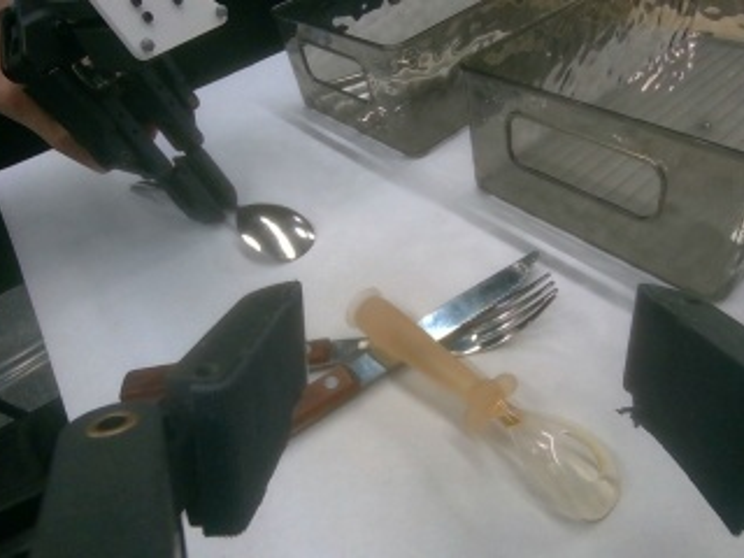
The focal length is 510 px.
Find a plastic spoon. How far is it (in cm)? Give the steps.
Location: (563, 456)
Edge pixels: (382, 299), (613, 508)
Size in the image = √((613 − 382)² + (508 − 299)²) = 312 px
Physical size ≈ 12.2 cm
Depth = focal length × physical size ÷ size in the image = 510 × 12.2 ÷ 312 = 19.9 cm
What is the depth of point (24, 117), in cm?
25.8
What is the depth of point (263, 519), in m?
0.19
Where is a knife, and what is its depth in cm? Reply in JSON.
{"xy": [335, 387], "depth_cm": 21.0}
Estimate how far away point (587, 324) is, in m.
0.23
